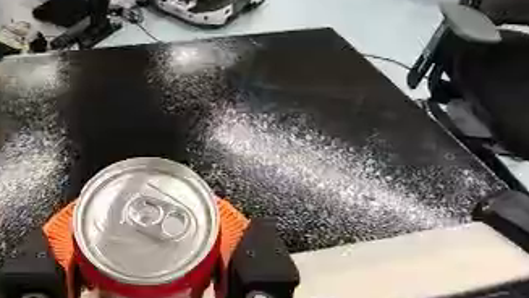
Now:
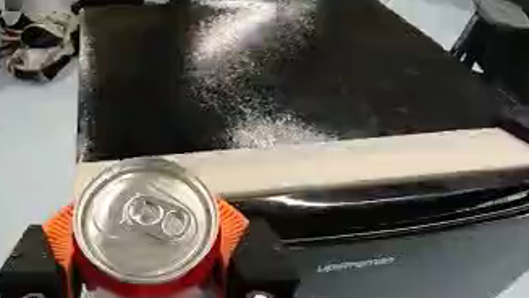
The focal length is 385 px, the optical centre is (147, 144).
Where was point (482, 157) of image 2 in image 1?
[465, 270]
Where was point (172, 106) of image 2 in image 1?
hidden
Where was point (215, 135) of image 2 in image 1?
hidden
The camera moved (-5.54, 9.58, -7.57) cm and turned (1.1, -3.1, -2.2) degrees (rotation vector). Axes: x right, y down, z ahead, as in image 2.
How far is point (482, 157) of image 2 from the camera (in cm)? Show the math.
In image 1: (465, 270)
Lens distortion: too large to triangulate
Estimated depth ≈ 34.1 cm
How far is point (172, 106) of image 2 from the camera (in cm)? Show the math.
In image 1: hidden, so can't triangulate
Estimated depth ≈ 40.2 cm
